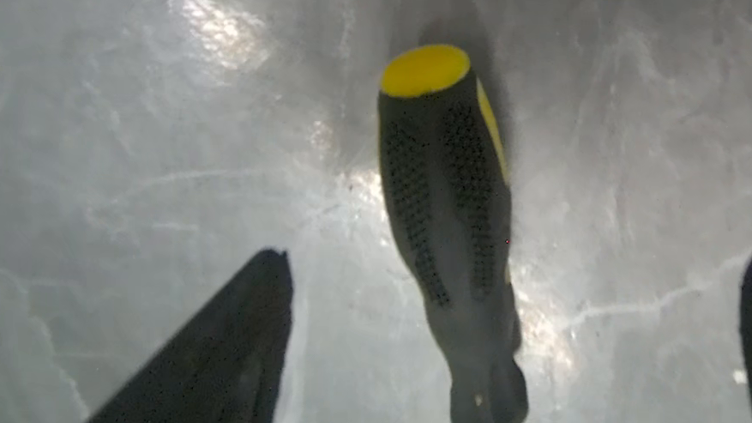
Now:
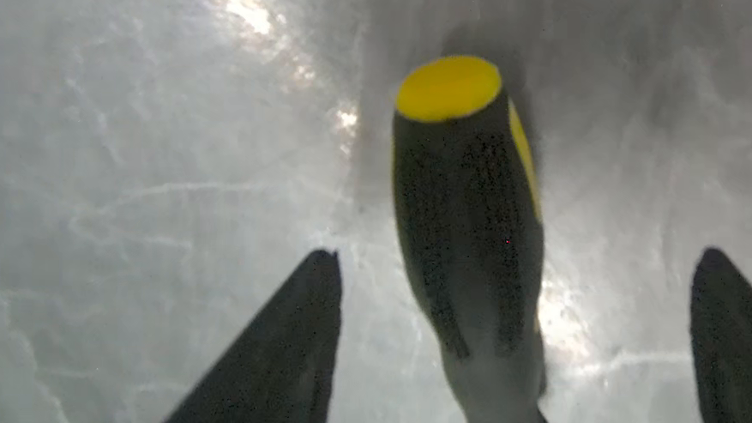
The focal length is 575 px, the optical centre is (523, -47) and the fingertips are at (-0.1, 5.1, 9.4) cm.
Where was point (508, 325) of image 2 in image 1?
[482, 271]
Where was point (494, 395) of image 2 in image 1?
[472, 338]
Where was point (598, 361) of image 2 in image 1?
[564, 315]
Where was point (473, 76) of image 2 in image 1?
[446, 58]
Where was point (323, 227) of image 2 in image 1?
[317, 206]
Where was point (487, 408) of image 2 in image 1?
[466, 351]
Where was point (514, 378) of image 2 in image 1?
[490, 322]
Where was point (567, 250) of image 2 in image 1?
[533, 214]
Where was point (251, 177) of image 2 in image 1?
[251, 163]
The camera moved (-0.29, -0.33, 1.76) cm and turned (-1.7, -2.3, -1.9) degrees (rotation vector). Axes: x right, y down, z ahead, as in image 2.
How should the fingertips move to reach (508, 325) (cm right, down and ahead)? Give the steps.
Match in image 1: (482, 271)
Lens distortion: small
Corrected for the turn = (482, 271) rotated by (1.7, 2.3, 1.9) degrees = (496, 247)
Disparity in y = 247 − 325 = -78 px
Pixels from centre = 247 − (-47) = 294 px
Depth = (focal length × move down − pixels from centre × move ahead) / disparity = (575 × (-0.33) − 294 × 1.76) / (-78) = (-189.75 − 517.44) / (-78) = -707.19 / (-78) = 9.1 cm
Right of the camera ≈ -0.2 cm
Down from the camera ≈ 5.5 cm
Offset = (right, down, depth) − fingertips = (-0.2, 5.5, 9.1) − (-0.1, 5.1, 9.4) = (-0.1, 0.4, -0.3) cm
Between the fingers? yes
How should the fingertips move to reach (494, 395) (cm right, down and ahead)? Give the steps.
Match in image 1: (472, 338)
Lens distortion: small
Corrected for the turn = (472, 338) rotated by (1.7, 2.3, 1.9) degrees = (484, 311)
Disparity in y = 311 − 395 = -84 px
Pixels from centre = 311 − (-47) = 358 px
Depth = (focal length × move down − pixels from centre × move ahead) / disparity = (575 × (-0.33) − 358 × 1.76) / (-84) = (-189.75 − 630.08) / (-84) = -819.83 / (-84) = 9.8 cm
Right of the camera ≈ -0.5 cm
Down from the camera ≈ 7.0 cm
Offset = (right, down, depth) − fingertips = (-0.5, 7.0, 9.8) − (-0.1, 5.1, 9.4) = (-0.4, 1.9, 0.4) cm
Between the fingers? no
